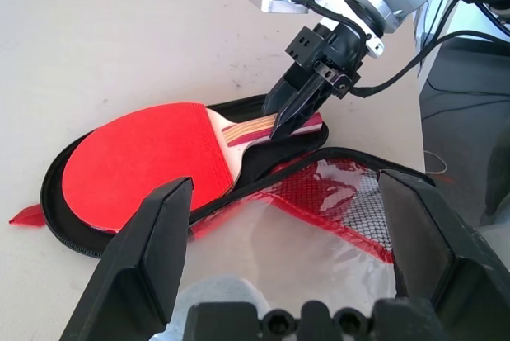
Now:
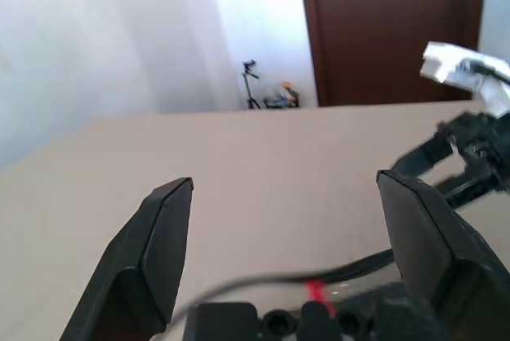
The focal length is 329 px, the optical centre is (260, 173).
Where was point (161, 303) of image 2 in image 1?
on the gripper
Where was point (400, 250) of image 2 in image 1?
on the gripper
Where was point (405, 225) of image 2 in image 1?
on the gripper
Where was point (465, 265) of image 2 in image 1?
on the gripper
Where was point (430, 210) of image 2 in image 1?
on the gripper
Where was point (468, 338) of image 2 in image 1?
on the gripper
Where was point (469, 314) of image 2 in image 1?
on the gripper
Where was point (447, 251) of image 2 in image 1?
on the gripper
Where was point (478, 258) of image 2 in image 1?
on the gripper
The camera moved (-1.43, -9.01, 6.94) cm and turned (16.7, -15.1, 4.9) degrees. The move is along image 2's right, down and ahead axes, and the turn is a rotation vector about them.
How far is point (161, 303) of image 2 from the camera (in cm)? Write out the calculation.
Same point in image 1: it moves with the camera, so can't triangulate
Depth by eye: about 8.7 cm
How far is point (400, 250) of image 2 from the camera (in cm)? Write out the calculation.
Same point in image 1: it moves with the camera, so can't triangulate
Depth by eye: about 10.6 cm
